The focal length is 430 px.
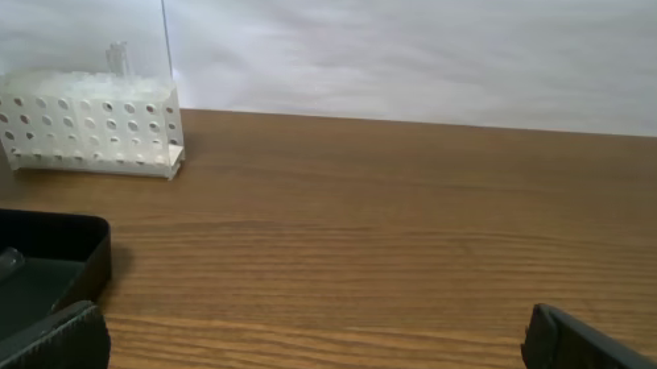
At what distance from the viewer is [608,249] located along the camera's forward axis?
40.7 cm

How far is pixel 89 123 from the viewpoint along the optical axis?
434mm

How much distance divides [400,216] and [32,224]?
12.47 inches

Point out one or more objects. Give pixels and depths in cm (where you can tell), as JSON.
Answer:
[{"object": "rack", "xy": [86, 123], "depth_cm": 43.4}, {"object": "tray", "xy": [93, 253]}]

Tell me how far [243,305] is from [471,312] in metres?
0.172

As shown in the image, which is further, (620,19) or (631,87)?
(631,87)

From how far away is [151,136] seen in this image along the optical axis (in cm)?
44.1

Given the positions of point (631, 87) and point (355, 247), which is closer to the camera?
point (355, 247)

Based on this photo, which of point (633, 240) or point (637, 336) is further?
point (633, 240)

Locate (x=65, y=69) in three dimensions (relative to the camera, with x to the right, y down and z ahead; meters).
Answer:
(-0.365, -0.160, 0.588)

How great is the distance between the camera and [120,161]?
0.454 m

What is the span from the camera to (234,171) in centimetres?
48.0

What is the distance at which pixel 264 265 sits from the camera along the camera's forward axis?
0.354 meters

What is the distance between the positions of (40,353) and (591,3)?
0.655 metres

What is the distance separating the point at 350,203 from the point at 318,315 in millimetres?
153

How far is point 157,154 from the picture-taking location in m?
0.453

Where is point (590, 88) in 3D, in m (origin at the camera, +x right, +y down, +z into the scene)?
(0.359, -0.131, 0.605)

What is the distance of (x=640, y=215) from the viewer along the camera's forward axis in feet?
1.518
